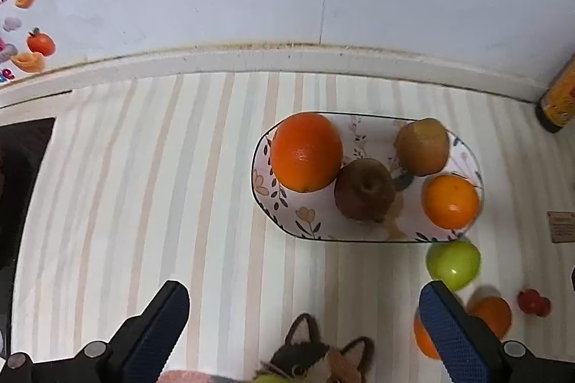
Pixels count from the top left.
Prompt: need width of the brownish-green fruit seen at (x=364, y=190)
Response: 60 millimetres.

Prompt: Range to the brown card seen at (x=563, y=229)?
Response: 353 millimetres.

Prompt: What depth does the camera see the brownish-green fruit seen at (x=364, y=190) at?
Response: 300 millimetres.

